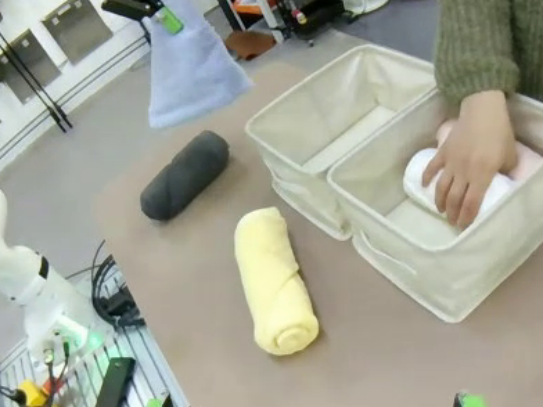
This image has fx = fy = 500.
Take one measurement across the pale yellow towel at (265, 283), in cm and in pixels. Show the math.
True span ≈ 7.7 cm
Endpoints: (244, 289), (297, 276)
Span in pixels = √((297 - 244)² + (289 - 276)²) = 55 px
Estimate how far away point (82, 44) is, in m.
3.59
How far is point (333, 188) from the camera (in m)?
0.63
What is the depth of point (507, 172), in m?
0.62
